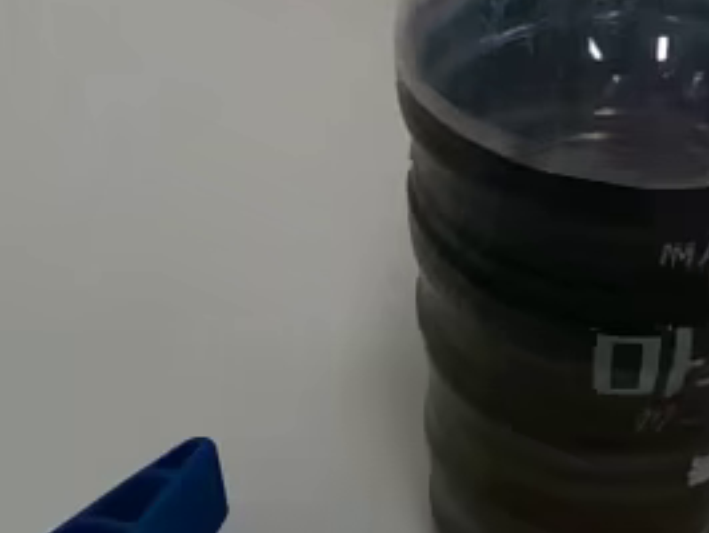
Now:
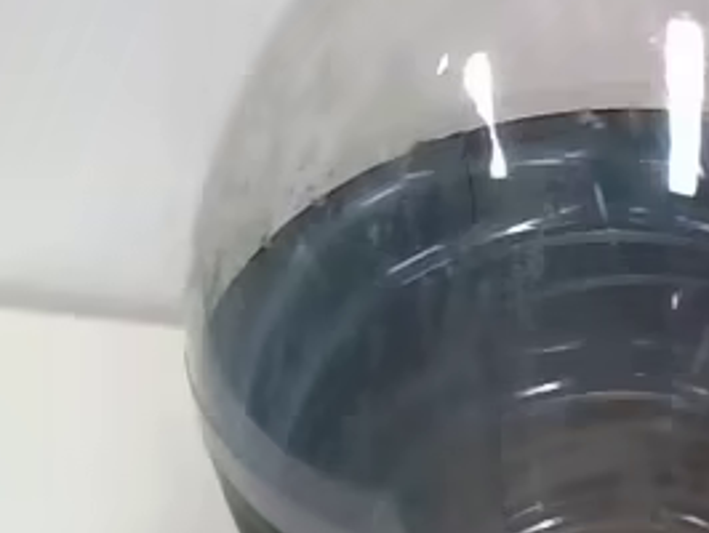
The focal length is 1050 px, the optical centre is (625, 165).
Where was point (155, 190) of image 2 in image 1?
out of view
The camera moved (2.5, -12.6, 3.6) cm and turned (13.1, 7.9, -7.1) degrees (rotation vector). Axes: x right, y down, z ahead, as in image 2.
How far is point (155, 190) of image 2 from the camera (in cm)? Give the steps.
Same point in image 1: out of view, so can't triangulate
Depth by eye ≈ 45.3 cm
